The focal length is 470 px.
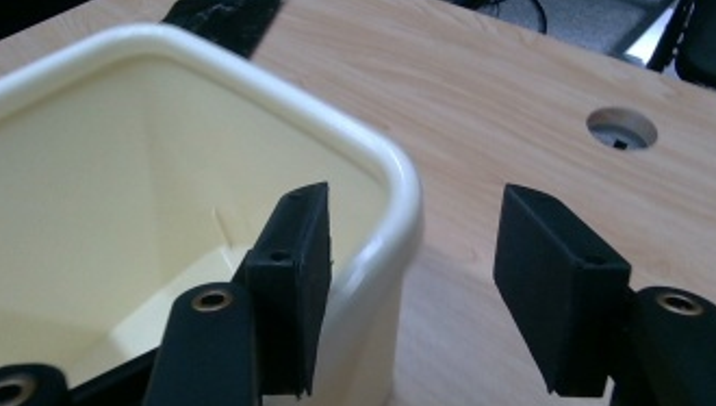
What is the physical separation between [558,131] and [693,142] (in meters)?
0.094

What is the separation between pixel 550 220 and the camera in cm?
8.4

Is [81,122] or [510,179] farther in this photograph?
[510,179]

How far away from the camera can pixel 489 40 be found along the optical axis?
43.6cm

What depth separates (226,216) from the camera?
26.2 cm

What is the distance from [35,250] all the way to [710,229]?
0.372 m

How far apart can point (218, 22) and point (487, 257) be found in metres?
0.371

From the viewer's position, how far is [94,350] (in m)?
0.260

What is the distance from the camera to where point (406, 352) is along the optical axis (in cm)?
25.0

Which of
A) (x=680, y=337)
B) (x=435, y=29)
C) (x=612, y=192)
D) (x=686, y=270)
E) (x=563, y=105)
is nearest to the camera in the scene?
(x=680, y=337)

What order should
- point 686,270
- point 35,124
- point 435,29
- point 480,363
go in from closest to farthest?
point 35,124 < point 480,363 < point 686,270 < point 435,29

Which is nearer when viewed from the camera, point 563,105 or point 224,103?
point 224,103

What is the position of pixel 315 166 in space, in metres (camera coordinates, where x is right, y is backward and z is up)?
(-0.016, -0.186, 0.015)

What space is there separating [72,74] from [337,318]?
163mm

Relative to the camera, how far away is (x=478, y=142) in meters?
0.350

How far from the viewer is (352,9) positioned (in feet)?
1.606

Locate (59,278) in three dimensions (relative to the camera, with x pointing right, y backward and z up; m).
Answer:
(-0.144, -0.230, -0.037)

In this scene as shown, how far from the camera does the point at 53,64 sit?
188mm

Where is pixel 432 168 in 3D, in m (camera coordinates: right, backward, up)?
(0.054, -0.336, 0.025)

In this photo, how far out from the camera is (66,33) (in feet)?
1.630

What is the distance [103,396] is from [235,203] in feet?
0.622

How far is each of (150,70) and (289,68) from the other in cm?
23.0

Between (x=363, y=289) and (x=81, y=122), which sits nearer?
(x=363, y=289)
